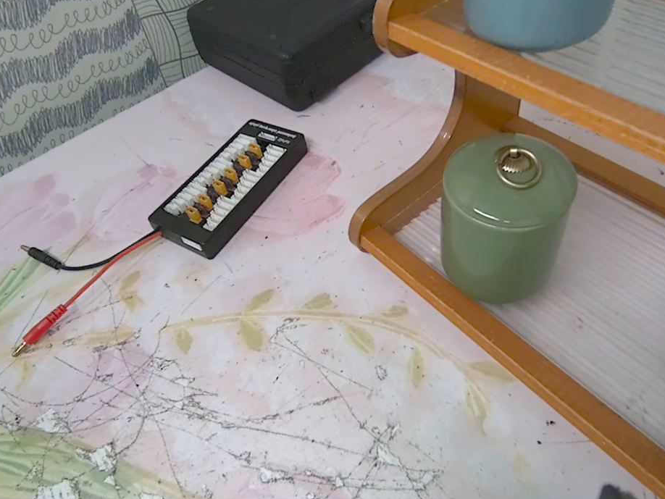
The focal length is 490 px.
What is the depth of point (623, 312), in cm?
31.9
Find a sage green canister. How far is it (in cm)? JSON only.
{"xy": [510, 177], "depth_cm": 26.6}
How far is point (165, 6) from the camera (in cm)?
57.6
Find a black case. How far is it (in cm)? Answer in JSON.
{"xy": [287, 35], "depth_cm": 48.2}
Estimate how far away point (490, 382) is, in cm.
30.5
